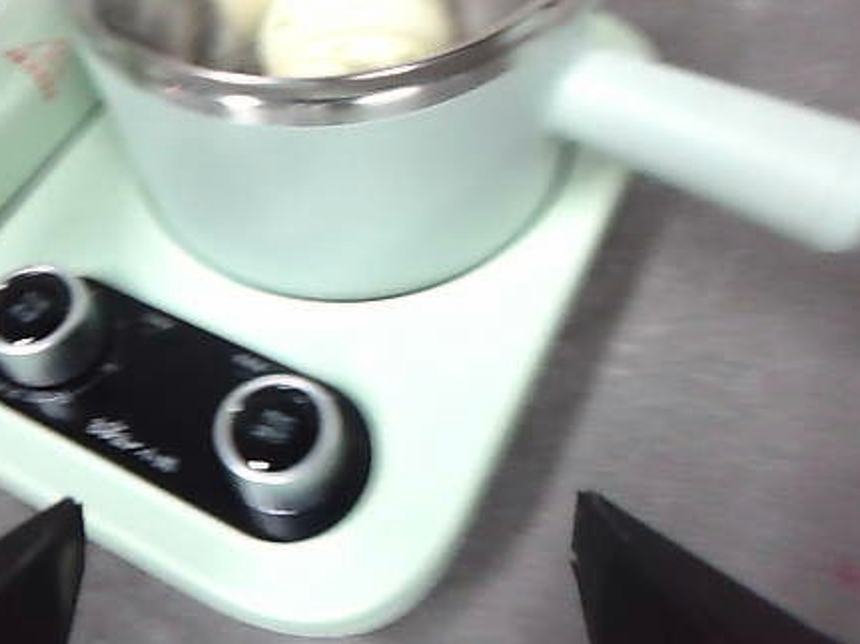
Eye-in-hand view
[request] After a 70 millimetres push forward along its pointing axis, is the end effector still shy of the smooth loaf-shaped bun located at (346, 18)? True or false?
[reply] true
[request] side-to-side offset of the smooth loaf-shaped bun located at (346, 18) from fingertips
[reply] 6 millimetres to the right
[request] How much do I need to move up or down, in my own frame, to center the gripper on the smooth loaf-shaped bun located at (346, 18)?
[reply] 56 millimetres up
